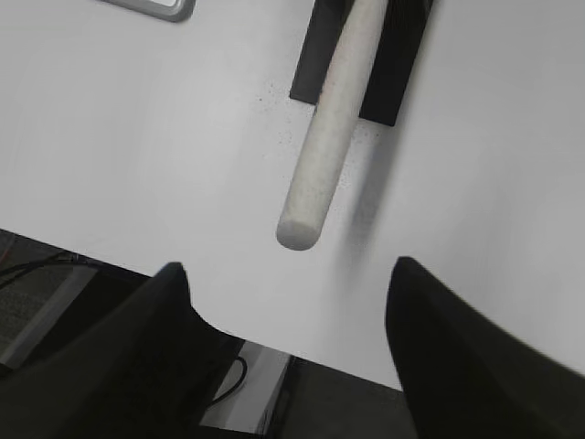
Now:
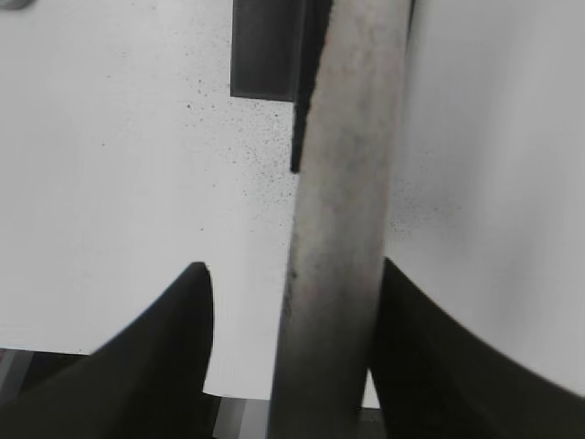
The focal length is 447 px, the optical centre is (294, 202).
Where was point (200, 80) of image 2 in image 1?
[272, 85]
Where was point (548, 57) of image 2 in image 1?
[497, 112]
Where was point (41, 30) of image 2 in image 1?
[185, 37]
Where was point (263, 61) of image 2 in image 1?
[314, 79]
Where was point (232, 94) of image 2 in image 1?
[290, 96]
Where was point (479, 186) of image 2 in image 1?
[444, 193]
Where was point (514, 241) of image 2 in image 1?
[466, 242]
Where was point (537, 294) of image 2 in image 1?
[481, 291]
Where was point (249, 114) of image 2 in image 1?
[297, 112]
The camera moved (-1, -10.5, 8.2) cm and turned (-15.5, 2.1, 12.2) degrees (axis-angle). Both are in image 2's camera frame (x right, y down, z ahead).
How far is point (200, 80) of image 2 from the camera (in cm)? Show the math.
In image 1: (272, 85)
Lens distortion: small
Corrected for the turn = (272, 85) rotated by (15.5, -2.1, -12.2) degrees = (211, -47)
Disparity in y = -47 - 80 = -127 px
Pixels from centre = -47 - 202 = -249 px
Depth = (focal length · move down - pixels from centre · move ahead) / disparity = (447 · (-10.5) - (-249) · 8.2) / (-127) = (-4693.5 - (-2041.8)) / (-127) = -2651.7 / (-127) = 20.9 cm
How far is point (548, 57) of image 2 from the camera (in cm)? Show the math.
In image 1: (497, 112)
Lens distortion: small
Corrected for the turn = (497, 112) rotated by (15.5, -2.1, -12.2) degrees = (460, -66)
Disparity in y = -66 - 57 = -123 px
Pixels from centre = -66 - 202 = -268 px
Depth = (focal length · move down - pixels from centre · move ahead) / disparity = (447 · (-10.5) - (-268) · 8.2) / (-123) = (-4693.5 - (-2197.6)) / (-123) = -2495.9 / (-123) = 20.3 cm
